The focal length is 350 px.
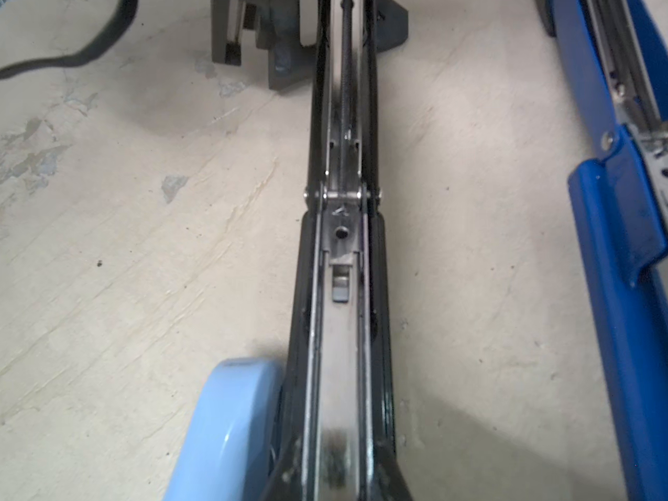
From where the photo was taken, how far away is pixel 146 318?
166 mm

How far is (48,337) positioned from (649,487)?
0.24 m

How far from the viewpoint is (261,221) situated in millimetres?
172

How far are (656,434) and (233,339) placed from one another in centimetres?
14.3

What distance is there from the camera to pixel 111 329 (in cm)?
16.8

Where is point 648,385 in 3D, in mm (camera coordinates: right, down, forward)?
(91, 37, 101)

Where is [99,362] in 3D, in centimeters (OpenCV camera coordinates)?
(-10.8, 4.8, 16.2)

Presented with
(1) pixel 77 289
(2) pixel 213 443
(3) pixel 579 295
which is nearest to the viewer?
(2) pixel 213 443

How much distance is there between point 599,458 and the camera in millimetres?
104

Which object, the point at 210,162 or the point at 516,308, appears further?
the point at 210,162

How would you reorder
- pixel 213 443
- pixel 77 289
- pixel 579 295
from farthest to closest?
pixel 77 289 → pixel 579 295 → pixel 213 443

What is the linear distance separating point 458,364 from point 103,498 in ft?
0.47

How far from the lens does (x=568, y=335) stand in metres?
0.12

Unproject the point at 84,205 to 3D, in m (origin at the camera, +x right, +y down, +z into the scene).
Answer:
(-0.147, -0.025, 0.210)

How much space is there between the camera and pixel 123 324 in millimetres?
168

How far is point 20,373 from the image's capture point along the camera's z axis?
171mm

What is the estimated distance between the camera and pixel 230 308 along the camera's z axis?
0.16 meters

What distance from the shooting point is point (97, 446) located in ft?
0.48

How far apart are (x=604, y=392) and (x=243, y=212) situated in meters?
0.16

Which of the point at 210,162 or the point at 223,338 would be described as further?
the point at 210,162

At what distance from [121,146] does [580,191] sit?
0.813 feet

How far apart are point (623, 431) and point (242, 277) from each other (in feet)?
0.47

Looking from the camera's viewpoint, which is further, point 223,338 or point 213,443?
point 223,338
